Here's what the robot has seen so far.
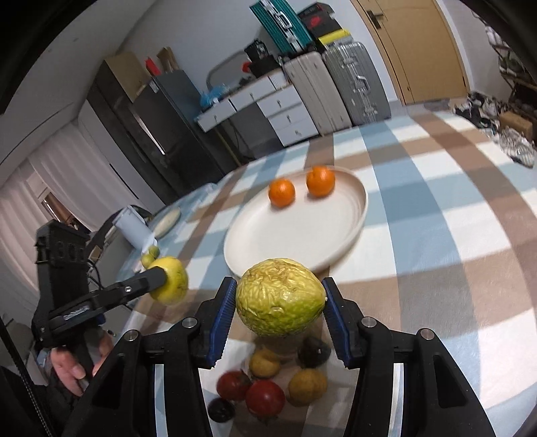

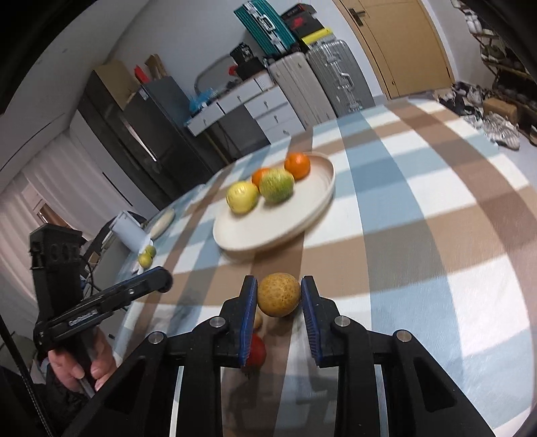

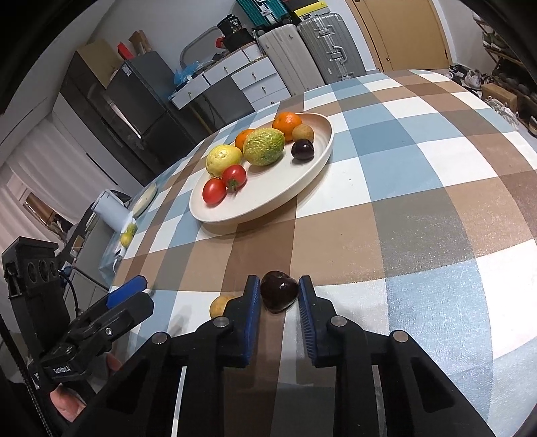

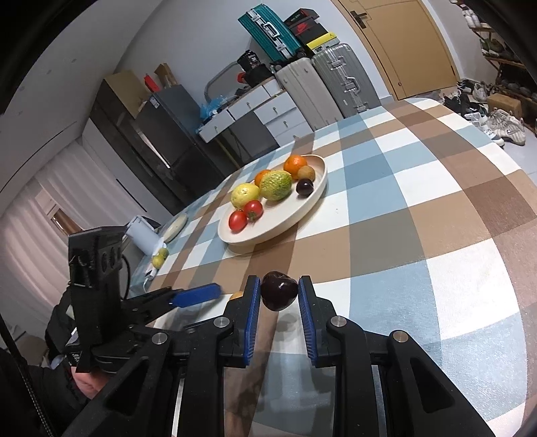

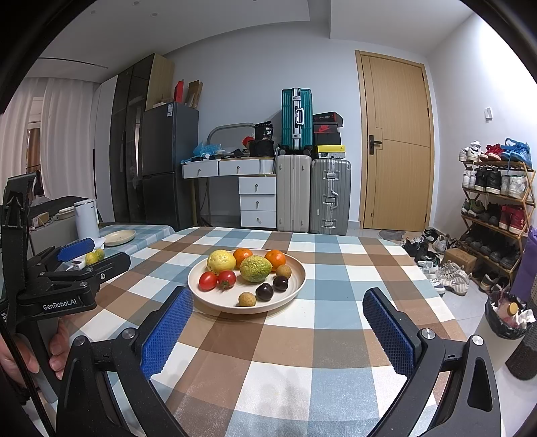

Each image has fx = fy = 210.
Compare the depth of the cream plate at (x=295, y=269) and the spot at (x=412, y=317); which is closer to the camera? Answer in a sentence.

It's the spot at (x=412, y=317).

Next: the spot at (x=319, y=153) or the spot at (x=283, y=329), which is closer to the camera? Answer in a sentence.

I'd say the spot at (x=283, y=329).

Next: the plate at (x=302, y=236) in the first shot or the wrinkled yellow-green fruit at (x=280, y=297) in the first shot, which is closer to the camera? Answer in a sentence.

The wrinkled yellow-green fruit is the nearer one.

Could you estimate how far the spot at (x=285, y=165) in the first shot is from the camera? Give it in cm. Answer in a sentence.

It's roughly 44.6cm from the lens.

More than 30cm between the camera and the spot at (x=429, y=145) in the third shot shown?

No

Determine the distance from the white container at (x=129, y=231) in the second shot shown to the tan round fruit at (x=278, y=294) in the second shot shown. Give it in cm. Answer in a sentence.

That's roughly 116.8cm.

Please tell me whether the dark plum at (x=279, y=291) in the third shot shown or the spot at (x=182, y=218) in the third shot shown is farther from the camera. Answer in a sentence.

The spot at (x=182, y=218) in the third shot shown is deeper.

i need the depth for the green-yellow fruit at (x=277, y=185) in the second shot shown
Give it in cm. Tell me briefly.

Looks like 27.0cm.

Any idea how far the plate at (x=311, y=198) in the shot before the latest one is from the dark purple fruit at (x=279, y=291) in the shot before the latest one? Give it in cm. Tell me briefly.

Close to 14.1cm.

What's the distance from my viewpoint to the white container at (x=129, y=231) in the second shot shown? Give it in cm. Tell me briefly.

93.8cm.

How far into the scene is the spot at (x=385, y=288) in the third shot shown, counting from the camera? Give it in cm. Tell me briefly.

Approximately 10.8cm.

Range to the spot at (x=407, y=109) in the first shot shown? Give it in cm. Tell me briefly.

142.6cm from the camera.

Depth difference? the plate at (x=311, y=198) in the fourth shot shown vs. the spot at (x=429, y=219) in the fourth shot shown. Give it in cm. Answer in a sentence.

The plate at (x=311, y=198) in the fourth shot shown is farther by 8.6cm.

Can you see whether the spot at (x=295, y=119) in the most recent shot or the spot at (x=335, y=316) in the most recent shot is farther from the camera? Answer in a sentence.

It's the spot at (x=295, y=119) in the most recent shot.

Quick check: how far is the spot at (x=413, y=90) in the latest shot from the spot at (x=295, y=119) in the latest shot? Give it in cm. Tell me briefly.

164.6cm or so.

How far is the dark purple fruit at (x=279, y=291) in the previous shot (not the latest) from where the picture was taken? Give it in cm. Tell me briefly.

12.0cm, roughly.

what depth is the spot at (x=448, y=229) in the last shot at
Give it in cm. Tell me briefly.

170.7cm.

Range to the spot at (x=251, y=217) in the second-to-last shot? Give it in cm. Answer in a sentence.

That's 31.1cm.

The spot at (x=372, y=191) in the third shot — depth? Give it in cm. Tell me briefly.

Roughly 15.3cm from the viewpoint.

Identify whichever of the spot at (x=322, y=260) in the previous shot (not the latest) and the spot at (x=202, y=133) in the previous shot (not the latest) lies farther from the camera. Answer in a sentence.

The spot at (x=202, y=133) in the previous shot (not the latest) sits farther back.

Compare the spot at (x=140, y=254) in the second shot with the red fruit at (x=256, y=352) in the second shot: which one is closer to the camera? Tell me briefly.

the red fruit at (x=256, y=352) in the second shot

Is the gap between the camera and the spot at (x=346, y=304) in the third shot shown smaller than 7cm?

No

